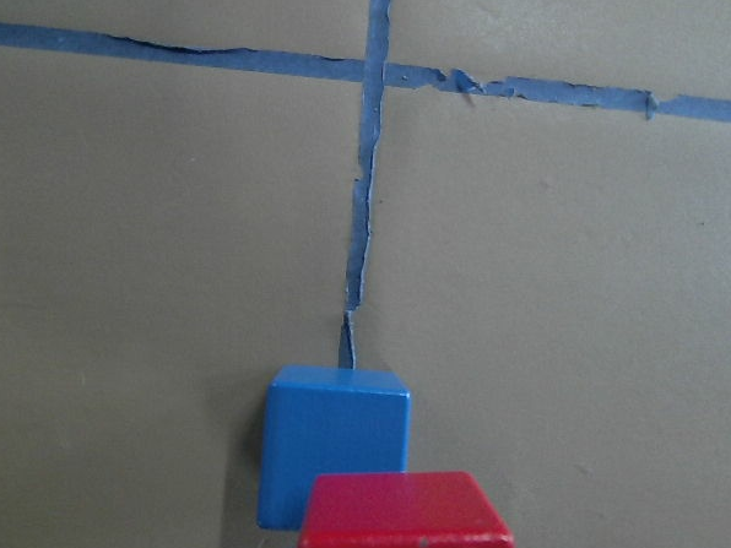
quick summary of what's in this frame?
A blue block and a red block are at the bottom of the view, on a brownish-grey surface marked with crossing strips of torn blue tape.
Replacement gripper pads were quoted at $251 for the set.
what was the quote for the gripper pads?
The gripper pads were quoted at $251.
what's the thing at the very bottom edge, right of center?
a red block
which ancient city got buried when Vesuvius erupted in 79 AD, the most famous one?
Pompeii
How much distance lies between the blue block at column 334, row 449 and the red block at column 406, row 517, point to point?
6.2 cm.
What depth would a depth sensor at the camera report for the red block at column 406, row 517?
14.1 cm.
